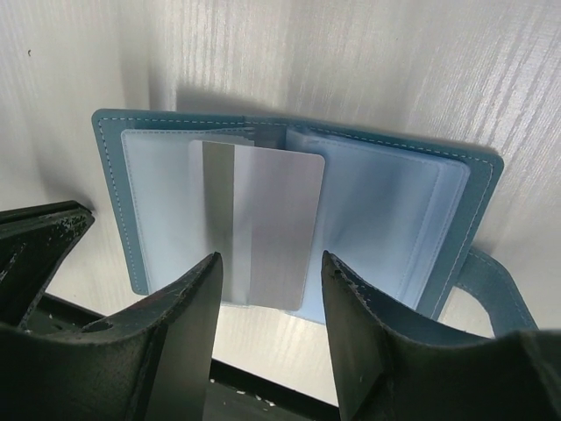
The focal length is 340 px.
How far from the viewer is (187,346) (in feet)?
0.287

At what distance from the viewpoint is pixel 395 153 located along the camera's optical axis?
0.425 feet

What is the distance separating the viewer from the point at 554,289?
5.53 inches

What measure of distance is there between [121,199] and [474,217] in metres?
0.147

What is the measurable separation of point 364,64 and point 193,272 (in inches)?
3.74

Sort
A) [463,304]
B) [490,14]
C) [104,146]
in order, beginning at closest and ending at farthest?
[490,14], [104,146], [463,304]

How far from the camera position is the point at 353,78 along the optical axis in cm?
12.7

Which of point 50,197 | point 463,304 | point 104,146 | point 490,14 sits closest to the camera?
point 490,14

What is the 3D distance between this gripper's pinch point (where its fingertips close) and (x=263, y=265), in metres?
0.013

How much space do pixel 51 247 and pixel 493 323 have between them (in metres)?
0.218

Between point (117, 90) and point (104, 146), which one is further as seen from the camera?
point (117, 90)

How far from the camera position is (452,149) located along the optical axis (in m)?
0.126

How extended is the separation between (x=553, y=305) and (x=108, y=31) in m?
0.225

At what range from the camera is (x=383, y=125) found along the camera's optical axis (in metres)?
0.131

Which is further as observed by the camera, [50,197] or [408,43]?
[50,197]

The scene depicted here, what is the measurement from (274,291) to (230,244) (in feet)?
0.109

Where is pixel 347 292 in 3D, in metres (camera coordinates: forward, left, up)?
(0.098, -0.019, -0.023)

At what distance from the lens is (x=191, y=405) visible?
0.093m

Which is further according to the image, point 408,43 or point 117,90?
point 117,90

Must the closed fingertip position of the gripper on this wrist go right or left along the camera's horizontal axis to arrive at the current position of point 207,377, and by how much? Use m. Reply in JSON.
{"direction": "left", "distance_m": 0.021}

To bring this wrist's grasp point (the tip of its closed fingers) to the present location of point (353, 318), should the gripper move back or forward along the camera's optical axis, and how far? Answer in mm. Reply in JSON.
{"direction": "back", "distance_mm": 61}

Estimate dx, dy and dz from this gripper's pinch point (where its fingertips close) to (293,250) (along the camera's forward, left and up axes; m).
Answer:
(0.005, -0.009, 0.004)

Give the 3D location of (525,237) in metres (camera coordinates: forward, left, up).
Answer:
(0.134, -0.097, -0.009)

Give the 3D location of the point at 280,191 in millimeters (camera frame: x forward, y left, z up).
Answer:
(140, 0, 9)

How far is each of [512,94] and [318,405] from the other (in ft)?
0.687

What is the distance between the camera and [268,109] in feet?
0.467

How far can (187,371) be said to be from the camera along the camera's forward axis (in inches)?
3.46
